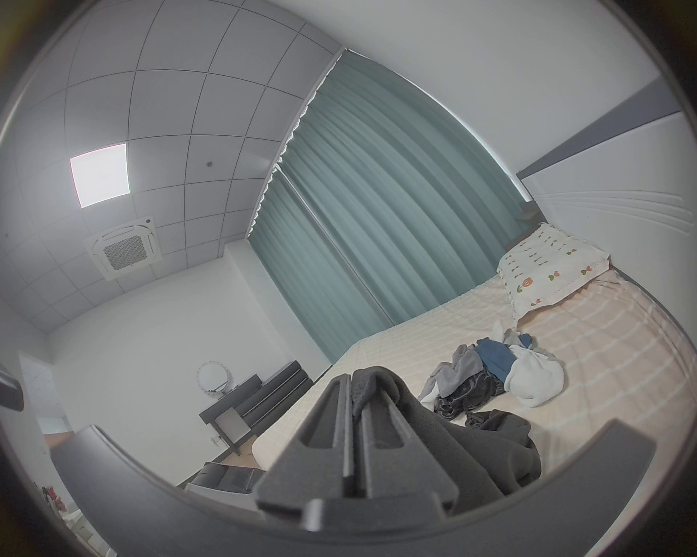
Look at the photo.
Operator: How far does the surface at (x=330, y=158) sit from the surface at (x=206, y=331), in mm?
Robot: 3061 millimeters.
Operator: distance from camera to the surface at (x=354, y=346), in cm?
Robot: 195.8 centimeters.
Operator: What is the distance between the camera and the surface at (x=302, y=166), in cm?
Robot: 203.9 centimeters.
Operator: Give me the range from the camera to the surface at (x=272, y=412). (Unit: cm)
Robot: 224.3 centimeters.
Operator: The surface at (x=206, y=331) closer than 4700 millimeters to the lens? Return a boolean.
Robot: True
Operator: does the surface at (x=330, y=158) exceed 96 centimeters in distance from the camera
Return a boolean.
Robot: True
